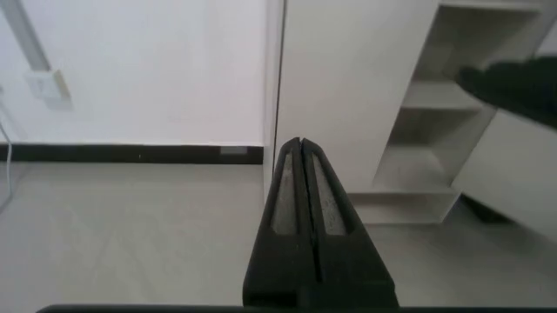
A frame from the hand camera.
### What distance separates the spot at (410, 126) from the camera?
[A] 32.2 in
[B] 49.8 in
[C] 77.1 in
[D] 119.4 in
A

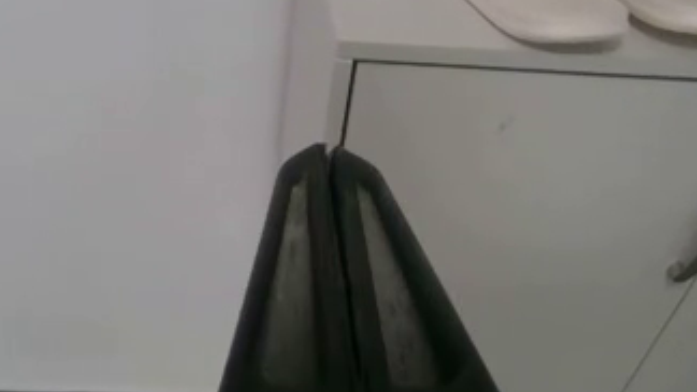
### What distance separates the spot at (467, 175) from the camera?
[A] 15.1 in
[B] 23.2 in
A

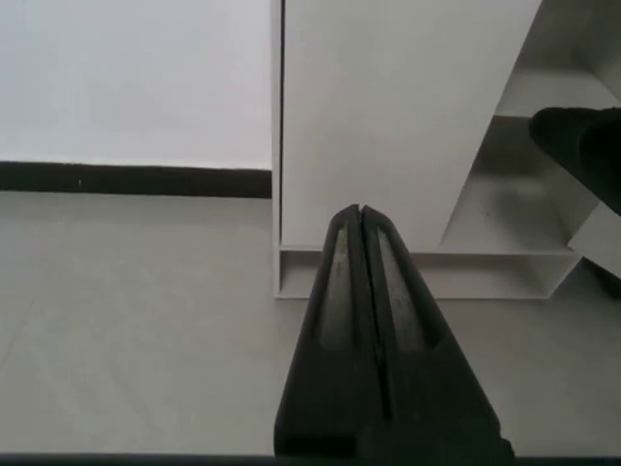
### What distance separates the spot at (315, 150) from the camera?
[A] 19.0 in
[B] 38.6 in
A

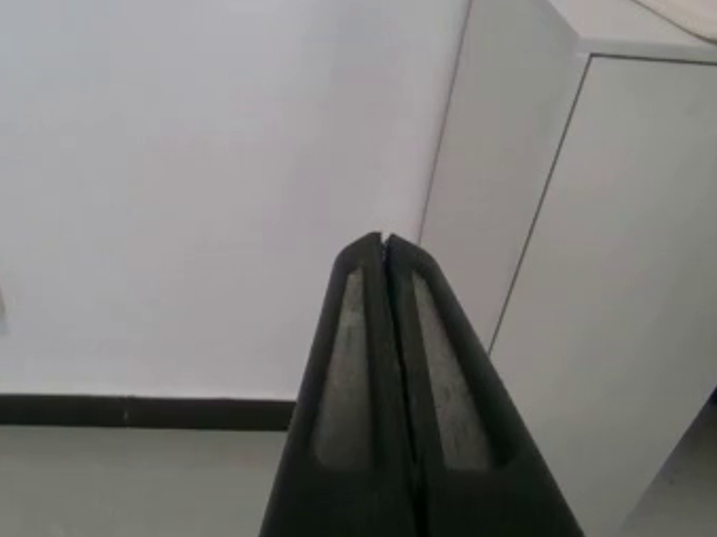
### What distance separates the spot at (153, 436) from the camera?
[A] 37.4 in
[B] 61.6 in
A

